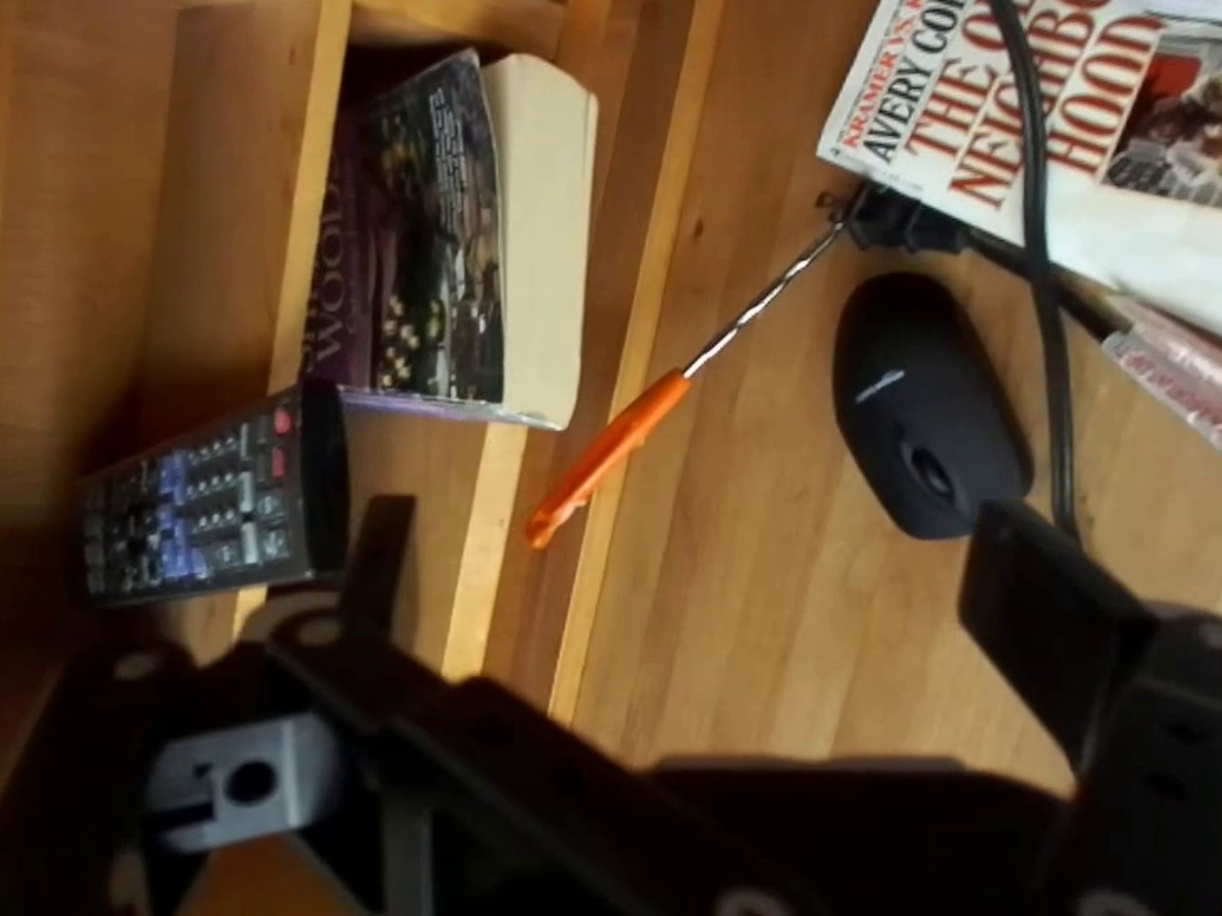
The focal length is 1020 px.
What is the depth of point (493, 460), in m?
0.368
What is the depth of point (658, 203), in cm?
50.6
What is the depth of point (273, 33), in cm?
31.4
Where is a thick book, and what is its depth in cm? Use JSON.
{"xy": [463, 240], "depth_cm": 31.9}
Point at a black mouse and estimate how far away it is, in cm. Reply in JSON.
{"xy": [924, 401], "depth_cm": 36.9}
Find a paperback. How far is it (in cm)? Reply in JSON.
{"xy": [1113, 117], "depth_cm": 32.8}
